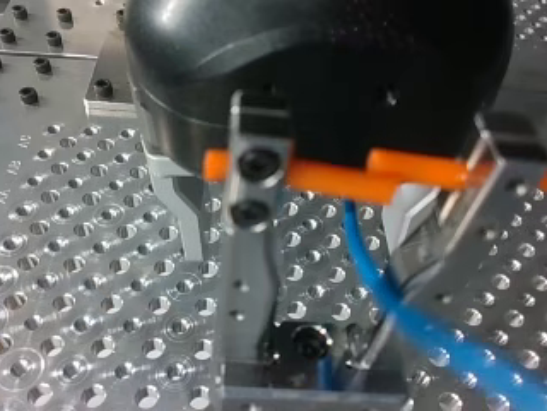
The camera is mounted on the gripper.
[INFO] d(the surface at x=144, y=220, the surface at x=388, y=324): 200 mm
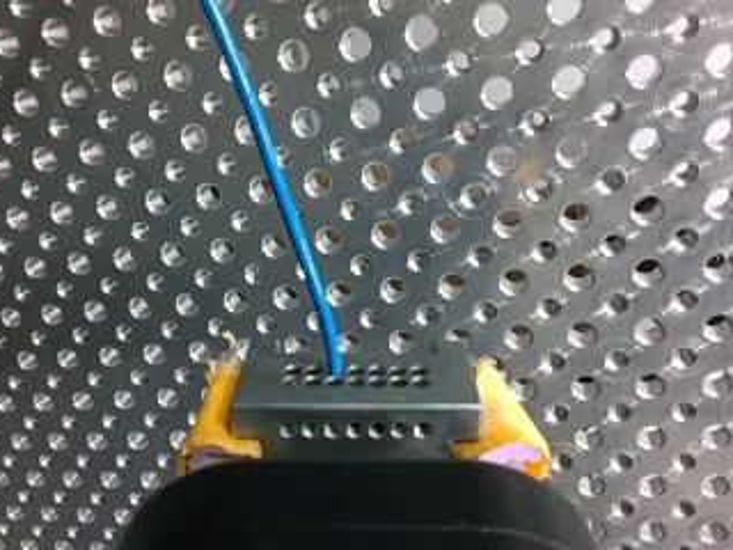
[INFO] d(the surface at x=177, y=115, the surface at x=113, y=131): 26 mm
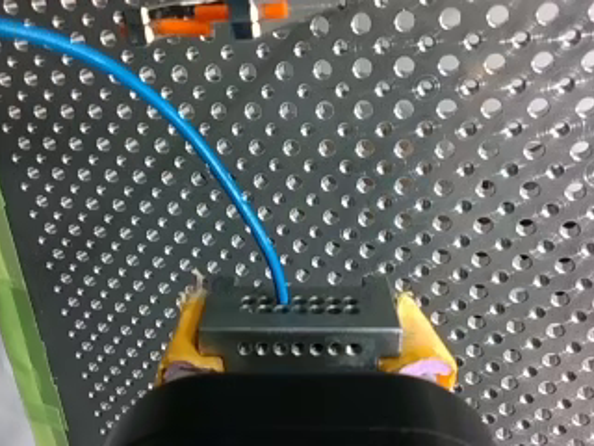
[INFO] d(the surface at x=264, y=320, the surface at x=186, y=99): 221 mm
